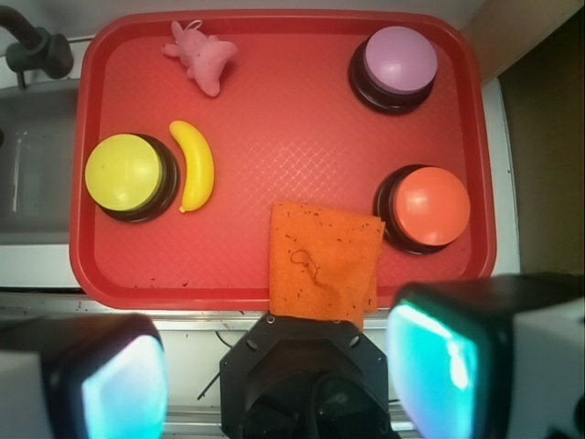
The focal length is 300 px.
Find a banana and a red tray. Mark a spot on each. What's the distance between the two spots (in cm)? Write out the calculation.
Banana: pixel (195, 166), depth ≈ 27.7 cm
Red tray: pixel (276, 127), depth ≈ 30.6 cm
Gap in the image plane ≈ 8.7 cm
Depth gap = 30.6 − 27.7 = 2.9 cm
Total distance = √(gap in the image plane² + depth gap²) = √(8.7² + 2.9²) = 9.2 cm
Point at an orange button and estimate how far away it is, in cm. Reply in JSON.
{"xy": [428, 208], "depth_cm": 26.5}
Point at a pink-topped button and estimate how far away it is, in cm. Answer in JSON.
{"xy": [398, 63], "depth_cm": 27.9}
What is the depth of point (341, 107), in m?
0.31
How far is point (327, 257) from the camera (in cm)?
27.0
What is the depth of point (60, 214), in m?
0.30
